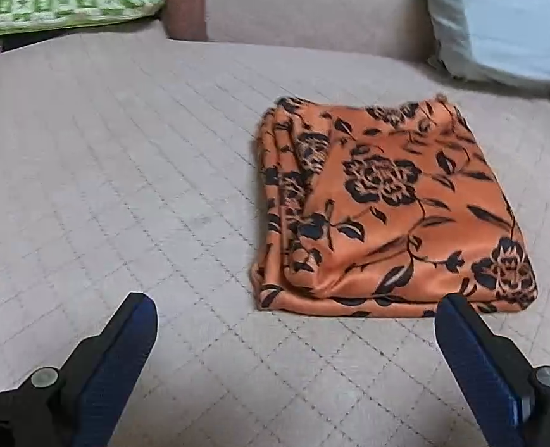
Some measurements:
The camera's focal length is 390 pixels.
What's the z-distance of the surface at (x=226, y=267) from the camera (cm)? About 32.7 cm.
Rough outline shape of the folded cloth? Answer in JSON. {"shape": "roughly rectangular"}
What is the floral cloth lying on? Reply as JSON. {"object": "floral cloth", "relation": "on", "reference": "pale quilted surface"}
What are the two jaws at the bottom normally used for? gripping objects
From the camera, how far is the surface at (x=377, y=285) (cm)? About 28.5 cm.
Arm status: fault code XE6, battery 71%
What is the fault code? XE6
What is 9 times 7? Nine times seven is 63.
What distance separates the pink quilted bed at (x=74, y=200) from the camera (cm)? About 36.7 cm.
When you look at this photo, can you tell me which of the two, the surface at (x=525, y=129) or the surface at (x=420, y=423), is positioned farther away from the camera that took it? The surface at (x=525, y=129).
